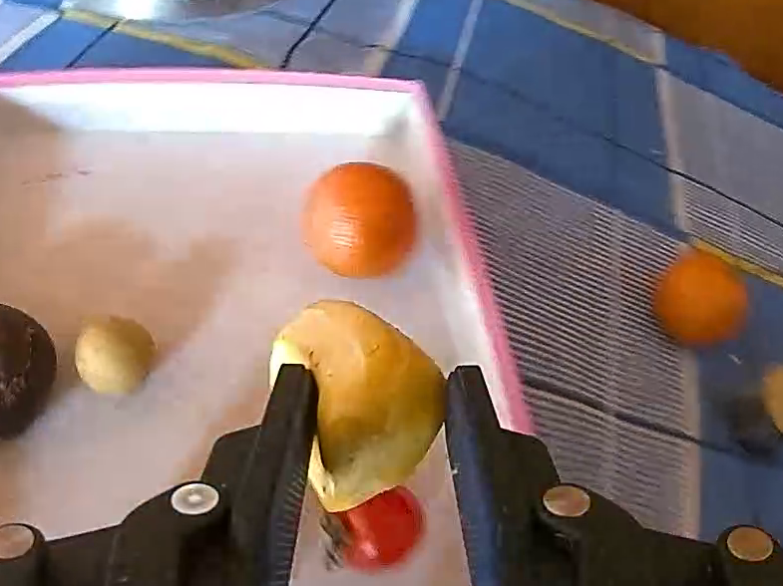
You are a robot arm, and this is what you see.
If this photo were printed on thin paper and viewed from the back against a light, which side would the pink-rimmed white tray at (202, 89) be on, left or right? Right.
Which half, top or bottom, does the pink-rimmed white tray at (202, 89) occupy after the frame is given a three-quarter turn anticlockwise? Top.
